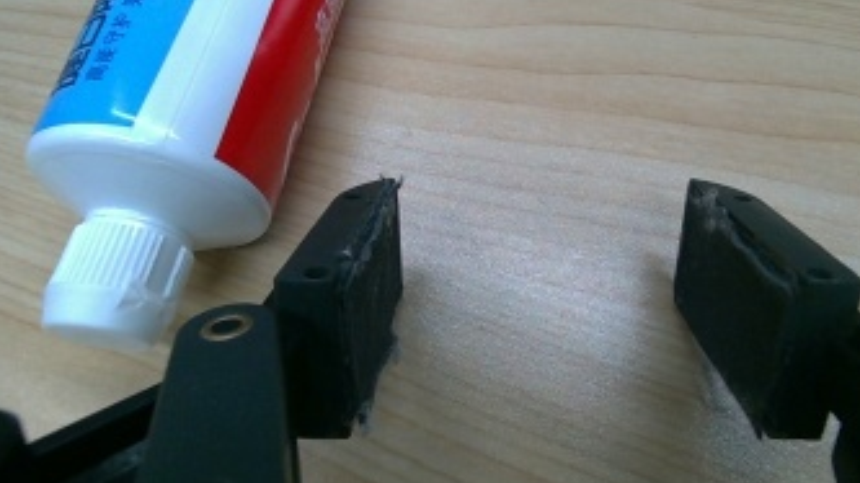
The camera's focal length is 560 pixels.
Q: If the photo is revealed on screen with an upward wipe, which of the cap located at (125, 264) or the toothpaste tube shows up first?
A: the cap
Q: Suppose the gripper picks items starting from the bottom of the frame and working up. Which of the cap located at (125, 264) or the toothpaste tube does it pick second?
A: the toothpaste tube
